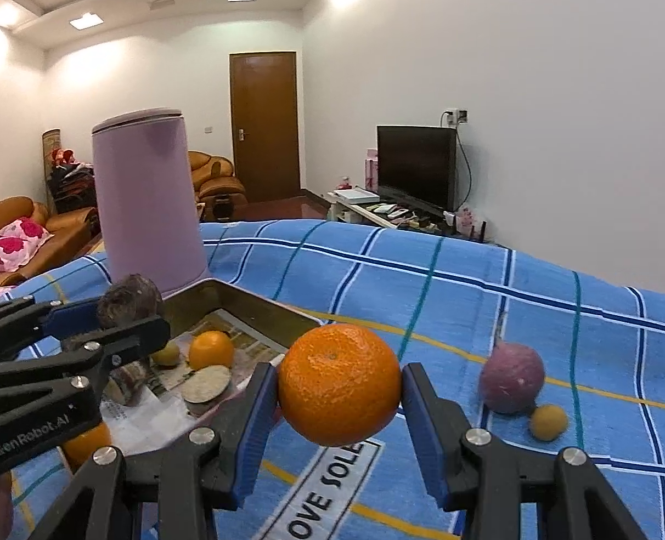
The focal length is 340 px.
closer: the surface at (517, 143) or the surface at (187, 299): The surface at (187, 299).
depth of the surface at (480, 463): 2.5 inches.
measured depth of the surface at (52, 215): 111.6 inches.
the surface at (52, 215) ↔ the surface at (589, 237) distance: 181.0 inches.
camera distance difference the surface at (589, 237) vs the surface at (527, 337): 30.5 inches.
